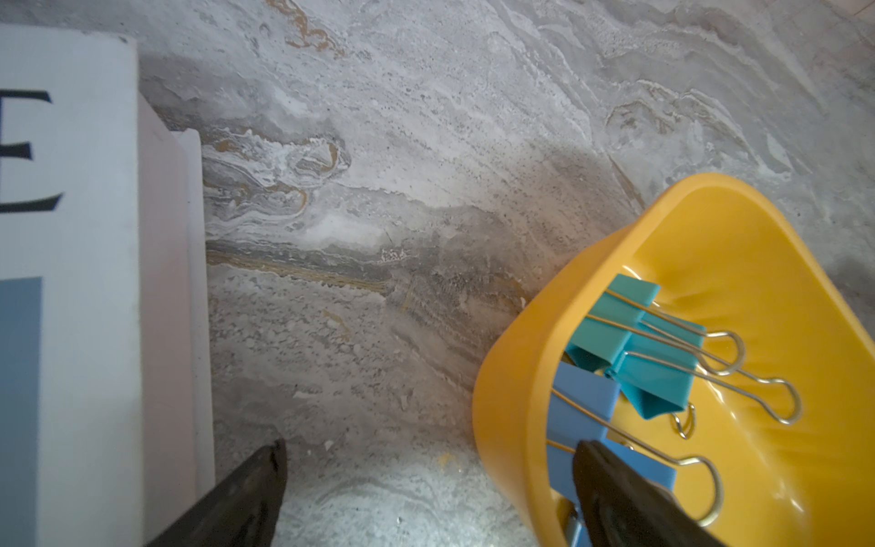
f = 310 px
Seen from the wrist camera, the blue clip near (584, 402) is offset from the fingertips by 6 centimeters to the right.
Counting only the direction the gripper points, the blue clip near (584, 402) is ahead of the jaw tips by 3 centimeters.
